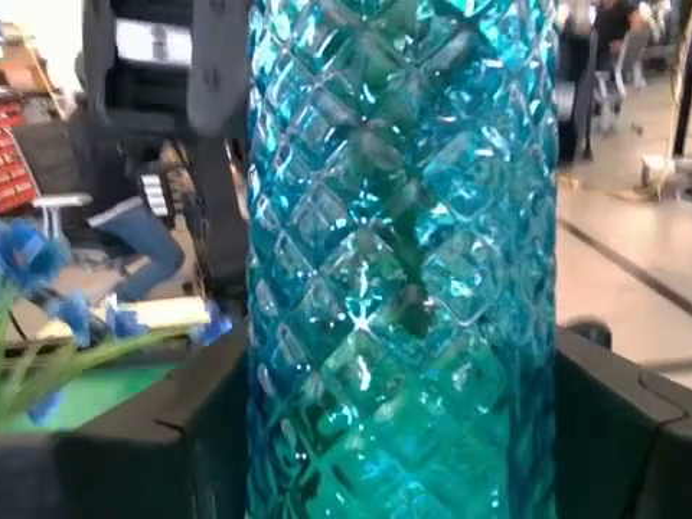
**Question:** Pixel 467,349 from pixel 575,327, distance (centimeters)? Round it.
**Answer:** approx 51 cm

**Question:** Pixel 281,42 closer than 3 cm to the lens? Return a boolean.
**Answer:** False

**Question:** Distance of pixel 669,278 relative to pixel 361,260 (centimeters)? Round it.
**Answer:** Roughly 297 cm in a straight line.

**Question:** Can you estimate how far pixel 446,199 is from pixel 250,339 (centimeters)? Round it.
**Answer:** It comes to 4 cm.

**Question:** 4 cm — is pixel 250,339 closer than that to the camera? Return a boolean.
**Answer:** False

